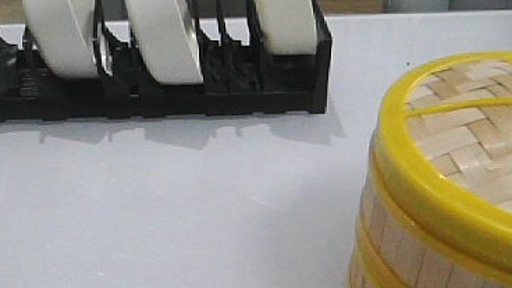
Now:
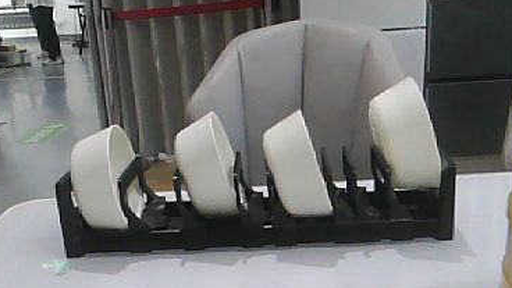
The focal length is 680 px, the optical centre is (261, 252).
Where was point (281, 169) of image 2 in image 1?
[147, 34]
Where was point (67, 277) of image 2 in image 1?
out of view
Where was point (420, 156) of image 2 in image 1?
[296, 24]
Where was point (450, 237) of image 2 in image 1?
[322, 110]
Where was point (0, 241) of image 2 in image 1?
out of view
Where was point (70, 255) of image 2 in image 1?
out of view
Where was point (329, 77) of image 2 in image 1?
out of view
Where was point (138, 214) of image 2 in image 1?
out of view
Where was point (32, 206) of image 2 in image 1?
out of view
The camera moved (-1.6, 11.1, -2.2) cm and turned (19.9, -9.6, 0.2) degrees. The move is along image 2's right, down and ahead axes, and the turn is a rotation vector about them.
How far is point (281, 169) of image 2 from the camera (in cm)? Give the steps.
Match in image 1: (147, 34)
Lens distortion: small
Corrected for the turn = (147, 34) rotated by (-19.9, 9.6, -0.2) degrees = (265, 279)
Shift in y = 279 - 169 = 110 px
Pixels from centre = 279 - 252 = 27 px
Depth = (focal length · move down - pixels from centre · move ahead) / shift = (680 · 11.1 - 27 · (-2.2)) / 110 = (7548 - (-59.4)) / 110 = 7607.4 / 110 = 69.2 cm
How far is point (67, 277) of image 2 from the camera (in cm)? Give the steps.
Match in image 1: out of view, so can't triangulate
Estimated depth ≈ 66.9 cm
